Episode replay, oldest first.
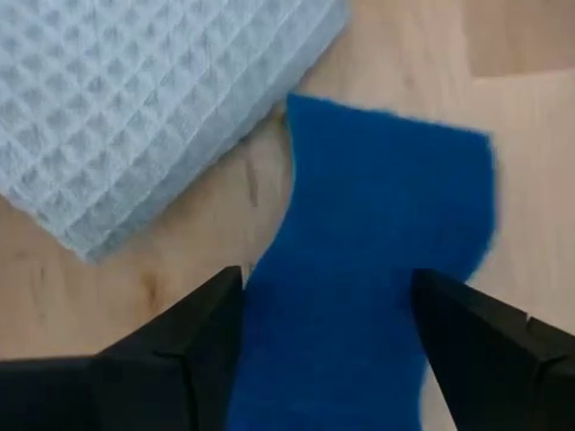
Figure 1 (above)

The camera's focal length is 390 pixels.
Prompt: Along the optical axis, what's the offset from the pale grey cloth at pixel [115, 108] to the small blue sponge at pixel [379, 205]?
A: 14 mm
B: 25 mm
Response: B

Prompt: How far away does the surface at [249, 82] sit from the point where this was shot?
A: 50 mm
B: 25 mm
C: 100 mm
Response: C

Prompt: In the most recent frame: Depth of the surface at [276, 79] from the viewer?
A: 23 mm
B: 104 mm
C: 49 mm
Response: B

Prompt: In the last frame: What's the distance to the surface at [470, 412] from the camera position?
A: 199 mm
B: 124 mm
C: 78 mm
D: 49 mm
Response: C

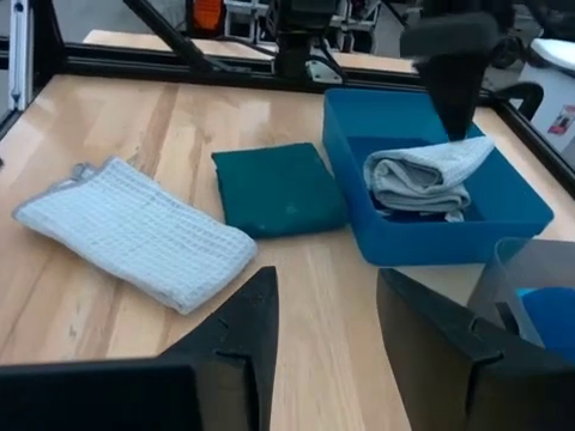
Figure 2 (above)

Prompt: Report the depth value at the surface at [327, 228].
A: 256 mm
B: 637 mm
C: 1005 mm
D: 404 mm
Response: D

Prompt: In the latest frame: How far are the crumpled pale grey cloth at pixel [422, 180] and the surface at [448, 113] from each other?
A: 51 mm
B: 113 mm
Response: B

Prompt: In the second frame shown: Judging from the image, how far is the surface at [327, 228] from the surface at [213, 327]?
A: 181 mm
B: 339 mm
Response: B

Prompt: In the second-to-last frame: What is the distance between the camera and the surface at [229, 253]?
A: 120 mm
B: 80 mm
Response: A

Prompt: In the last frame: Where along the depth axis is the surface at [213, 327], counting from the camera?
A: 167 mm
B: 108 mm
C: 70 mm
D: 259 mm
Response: C

